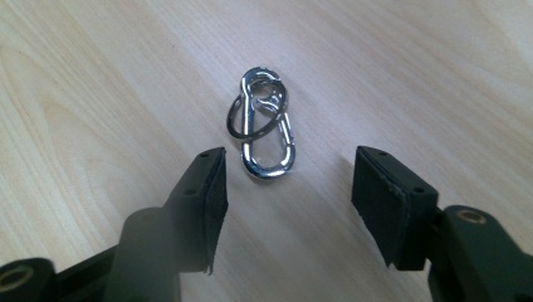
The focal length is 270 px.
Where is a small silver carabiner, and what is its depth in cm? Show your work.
Location: (259, 78)
Opposite edges: (250, 69), (267, 177)
Size in the image = sqrt((267 - 250)**2 + (177 - 69)**2) = 109 px
True size ~ 4.7 cm
Depth = focal length * true size / size in the image = 270 * 4.7 / 109 = 11.6 cm
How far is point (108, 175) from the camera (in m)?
0.13
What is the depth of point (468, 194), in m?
0.11
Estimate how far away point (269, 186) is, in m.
0.12
